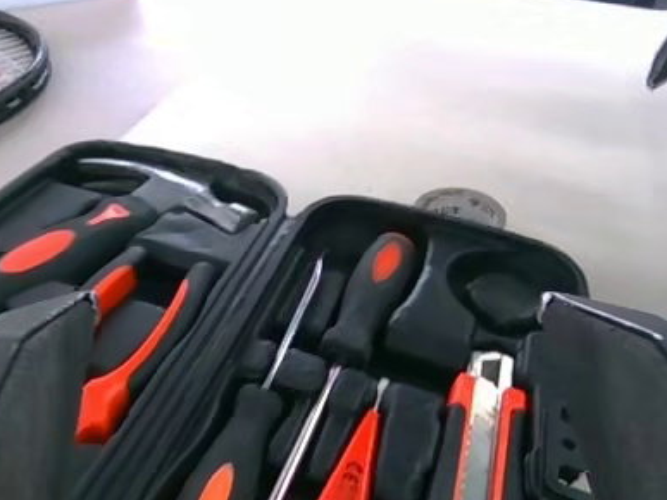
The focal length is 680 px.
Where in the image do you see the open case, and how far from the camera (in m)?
(235,437), 0.240 m

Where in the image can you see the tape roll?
[457,207]

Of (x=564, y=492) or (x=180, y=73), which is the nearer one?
(x=564, y=492)

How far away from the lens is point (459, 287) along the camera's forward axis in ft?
1.070

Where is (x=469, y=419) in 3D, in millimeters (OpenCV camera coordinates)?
(51, 64, 260)

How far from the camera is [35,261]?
29.6 centimetres

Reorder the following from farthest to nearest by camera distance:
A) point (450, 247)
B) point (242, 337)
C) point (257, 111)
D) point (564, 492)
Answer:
point (257, 111)
point (450, 247)
point (242, 337)
point (564, 492)

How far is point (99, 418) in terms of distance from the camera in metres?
0.236

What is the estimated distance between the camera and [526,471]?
24.6cm

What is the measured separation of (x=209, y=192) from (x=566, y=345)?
11.34 inches

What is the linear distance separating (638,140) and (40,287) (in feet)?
1.361

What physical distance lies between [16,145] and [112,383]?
25.8cm

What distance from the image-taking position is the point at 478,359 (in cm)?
29.1

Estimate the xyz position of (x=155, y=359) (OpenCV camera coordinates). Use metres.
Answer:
(-0.069, 0.043, 0.261)

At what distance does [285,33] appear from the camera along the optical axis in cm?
62.8

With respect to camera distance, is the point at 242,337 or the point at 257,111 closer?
the point at 242,337

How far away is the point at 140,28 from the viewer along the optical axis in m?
0.616

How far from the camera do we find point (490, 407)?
26.9 cm

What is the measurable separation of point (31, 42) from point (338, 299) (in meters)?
0.391
